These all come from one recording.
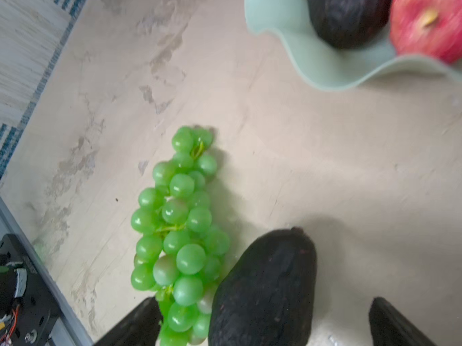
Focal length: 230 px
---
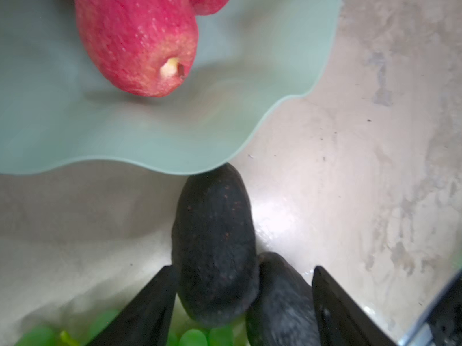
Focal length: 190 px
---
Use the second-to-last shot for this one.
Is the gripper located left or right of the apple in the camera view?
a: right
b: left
b: left

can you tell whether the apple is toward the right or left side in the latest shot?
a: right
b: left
b: left

